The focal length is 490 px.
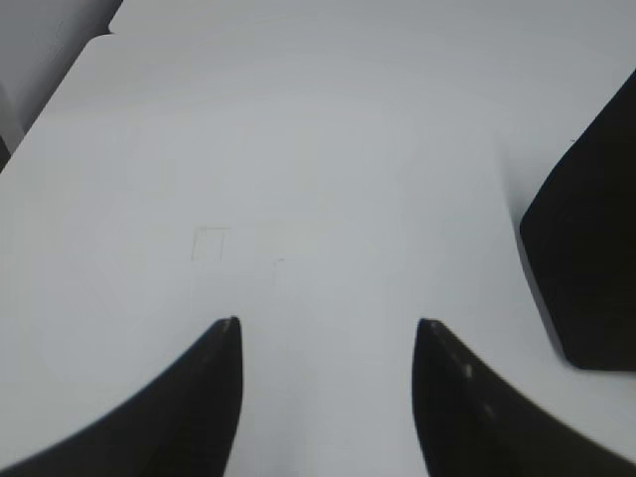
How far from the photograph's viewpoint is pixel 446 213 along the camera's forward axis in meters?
0.372

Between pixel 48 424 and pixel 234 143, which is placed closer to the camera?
pixel 48 424

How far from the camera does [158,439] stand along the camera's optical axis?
0.227ft

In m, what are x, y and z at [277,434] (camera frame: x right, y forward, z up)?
(-0.023, 0.263, -0.112)

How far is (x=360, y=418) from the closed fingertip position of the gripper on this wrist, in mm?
169

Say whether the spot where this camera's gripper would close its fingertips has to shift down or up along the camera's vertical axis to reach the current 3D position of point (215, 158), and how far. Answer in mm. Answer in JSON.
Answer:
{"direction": "up", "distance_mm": 88}

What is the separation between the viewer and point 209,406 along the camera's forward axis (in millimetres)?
89

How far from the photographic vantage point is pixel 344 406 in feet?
0.900

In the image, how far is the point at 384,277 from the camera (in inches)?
13.08

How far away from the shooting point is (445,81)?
49.1cm

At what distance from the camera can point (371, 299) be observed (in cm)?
32.1

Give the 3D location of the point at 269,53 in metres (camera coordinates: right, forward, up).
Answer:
(-0.054, 0.520, 0.182)

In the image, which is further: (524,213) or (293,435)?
(524,213)

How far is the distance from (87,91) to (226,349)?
444mm

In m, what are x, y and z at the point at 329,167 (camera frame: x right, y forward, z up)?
(0.007, 0.403, 0.047)

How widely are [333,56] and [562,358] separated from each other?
368 mm

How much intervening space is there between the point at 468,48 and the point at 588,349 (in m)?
0.365

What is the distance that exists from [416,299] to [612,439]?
0.423 feet

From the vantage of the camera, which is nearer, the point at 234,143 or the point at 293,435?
the point at 293,435

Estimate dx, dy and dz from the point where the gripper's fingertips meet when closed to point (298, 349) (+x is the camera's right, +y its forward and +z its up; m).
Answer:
(-0.016, 0.176, -0.043)

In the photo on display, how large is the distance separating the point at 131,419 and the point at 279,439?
20.5 centimetres

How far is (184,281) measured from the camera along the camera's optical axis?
1.070 ft

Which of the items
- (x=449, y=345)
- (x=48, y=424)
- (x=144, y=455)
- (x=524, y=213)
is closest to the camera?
(x=144, y=455)

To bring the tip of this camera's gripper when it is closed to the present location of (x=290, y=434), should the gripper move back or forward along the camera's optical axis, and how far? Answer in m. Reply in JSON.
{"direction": "forward", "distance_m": 0.143}

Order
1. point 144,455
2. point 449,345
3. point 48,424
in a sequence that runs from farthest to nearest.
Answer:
point 48,424
point 449,345
point 144,455

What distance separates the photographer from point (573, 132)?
43.9 centimetres

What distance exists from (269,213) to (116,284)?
11.6cm
